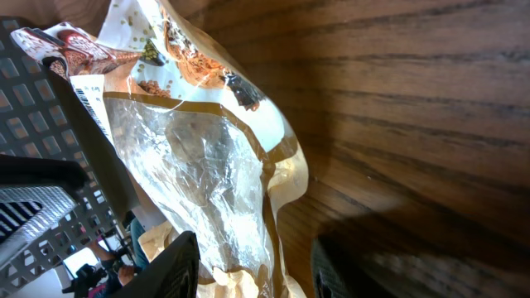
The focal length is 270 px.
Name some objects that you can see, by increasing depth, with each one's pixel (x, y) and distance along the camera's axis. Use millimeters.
clear plastic food bag: [214, 154], 88 mm
gray plastic basket: [34, 122], 354 mm

